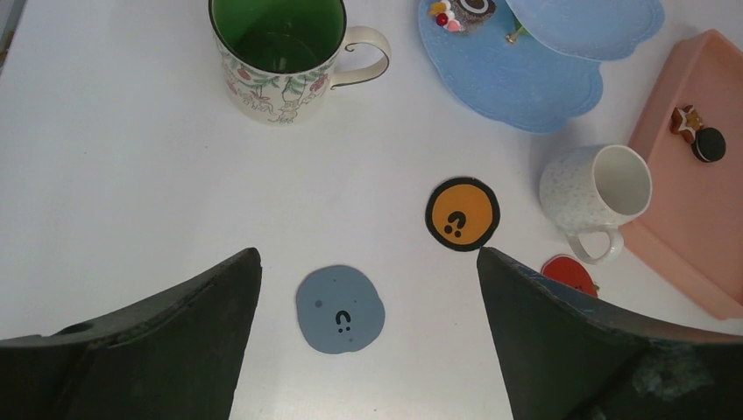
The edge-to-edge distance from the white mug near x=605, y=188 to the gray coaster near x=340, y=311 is 205 mm.
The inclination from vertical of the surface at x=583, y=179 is 9°.
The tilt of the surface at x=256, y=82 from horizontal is 90°.
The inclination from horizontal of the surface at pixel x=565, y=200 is 89°.
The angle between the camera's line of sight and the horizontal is 73°.
